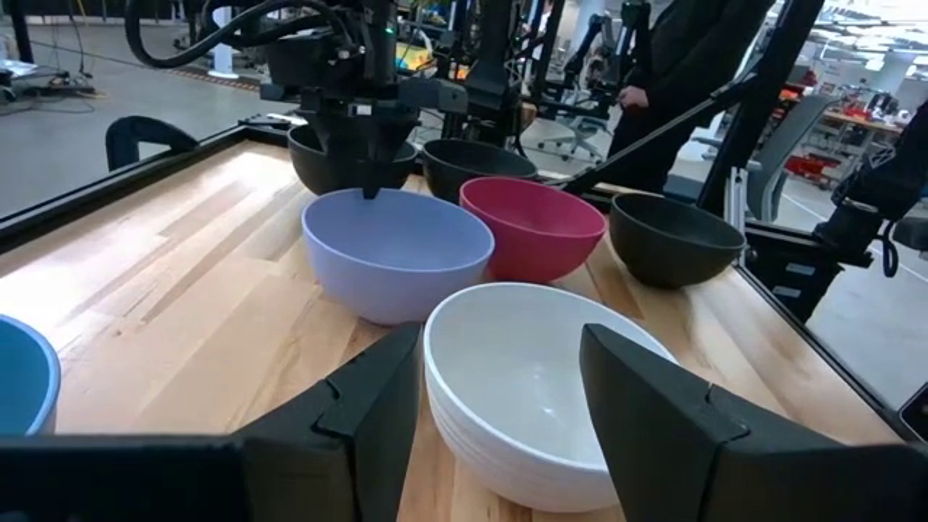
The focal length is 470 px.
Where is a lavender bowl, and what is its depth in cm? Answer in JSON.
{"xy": [400, 247], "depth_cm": 44.8}
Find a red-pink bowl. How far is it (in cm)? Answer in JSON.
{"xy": [540, 247], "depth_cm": 42.8}
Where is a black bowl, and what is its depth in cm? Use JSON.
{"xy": [677, 245], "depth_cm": 47.5}
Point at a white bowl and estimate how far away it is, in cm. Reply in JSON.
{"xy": [500, 340], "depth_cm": 32.6}
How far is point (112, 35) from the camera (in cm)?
478.1
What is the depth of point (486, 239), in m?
0.396
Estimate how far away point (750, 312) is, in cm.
53.1
